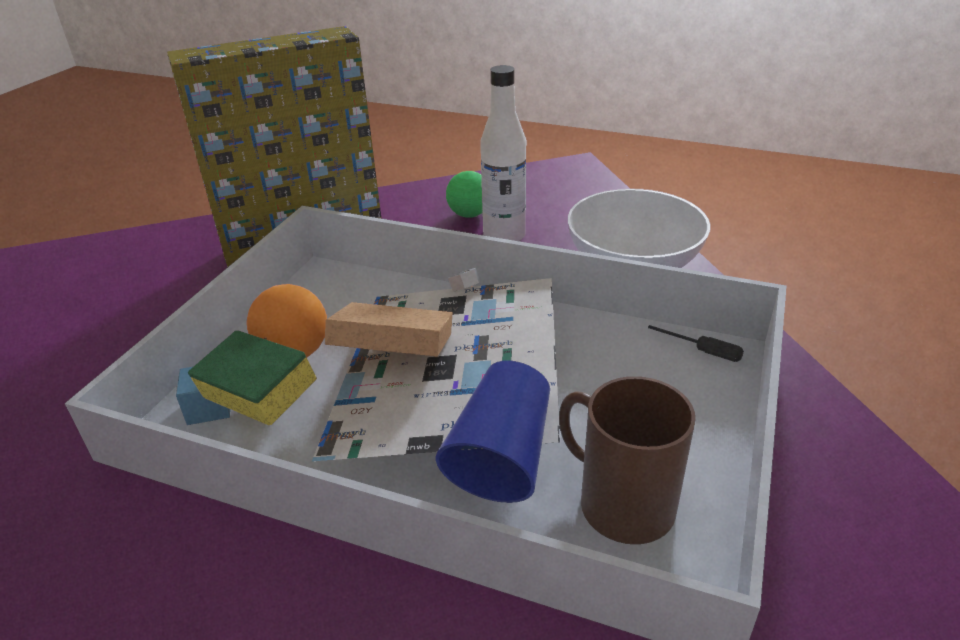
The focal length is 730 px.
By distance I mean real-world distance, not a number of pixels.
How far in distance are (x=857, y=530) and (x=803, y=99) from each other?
2.608 metres

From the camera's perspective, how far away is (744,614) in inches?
19.21

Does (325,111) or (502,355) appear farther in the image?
(325,111)

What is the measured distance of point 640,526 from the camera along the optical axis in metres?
0.592

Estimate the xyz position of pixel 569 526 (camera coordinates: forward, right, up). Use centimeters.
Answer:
(62.3, 7.6, -17.6)

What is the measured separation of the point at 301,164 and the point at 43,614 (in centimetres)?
57.1

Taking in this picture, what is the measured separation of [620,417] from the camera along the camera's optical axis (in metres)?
0.628

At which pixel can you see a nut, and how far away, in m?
(464, 279), 0.834 m

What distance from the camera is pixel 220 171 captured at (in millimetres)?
894

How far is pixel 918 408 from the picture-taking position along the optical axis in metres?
1.765

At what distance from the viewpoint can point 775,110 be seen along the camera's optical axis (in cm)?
288.3

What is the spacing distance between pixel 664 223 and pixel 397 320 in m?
0.455

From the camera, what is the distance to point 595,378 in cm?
77.5

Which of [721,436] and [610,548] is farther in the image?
[721,436]

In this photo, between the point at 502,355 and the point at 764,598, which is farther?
the point at 502,355

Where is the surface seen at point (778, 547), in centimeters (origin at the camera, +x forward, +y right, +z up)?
(60.3, 24.7, -18.8)

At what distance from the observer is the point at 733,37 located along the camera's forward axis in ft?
9.160

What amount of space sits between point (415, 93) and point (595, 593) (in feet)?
10.546
